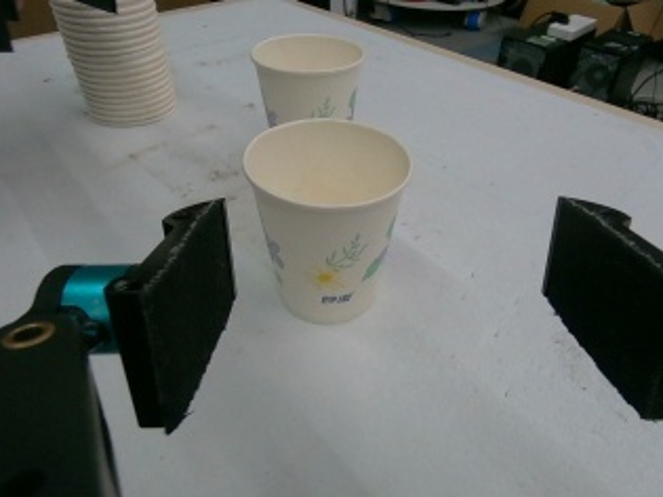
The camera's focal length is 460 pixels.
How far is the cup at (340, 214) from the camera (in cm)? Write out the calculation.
True span ≈ 9.6 cm
Opposite edges: (314, 120), (367, 308)
Span in the image = √((367 − 314)² + (308 − 120)²) = 195 px
Depth = focal length × true span / span in the image = 460 × 9.6 / 195 = 22.6 cm
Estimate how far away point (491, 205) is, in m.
0.31
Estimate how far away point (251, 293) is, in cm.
24.3
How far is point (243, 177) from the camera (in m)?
0.33
